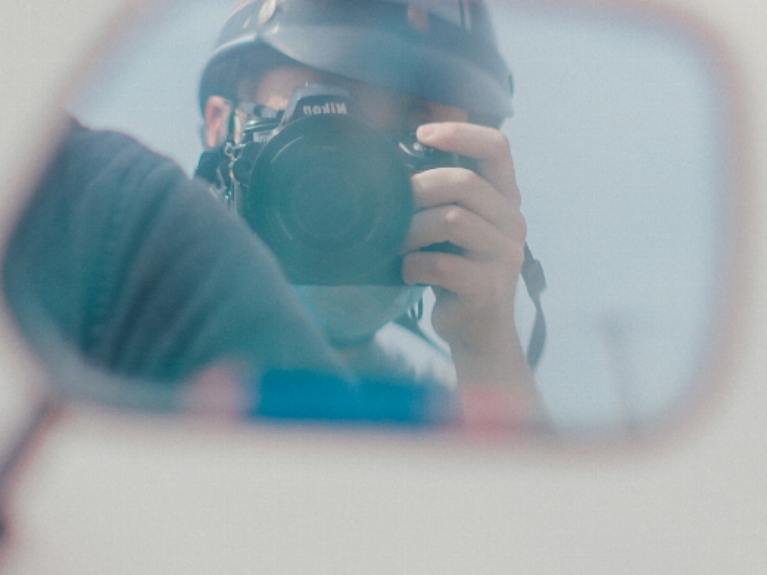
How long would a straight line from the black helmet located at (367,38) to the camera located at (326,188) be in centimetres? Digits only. 12.6
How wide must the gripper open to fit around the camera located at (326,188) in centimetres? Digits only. 12.2
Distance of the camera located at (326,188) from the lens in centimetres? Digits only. 107.2
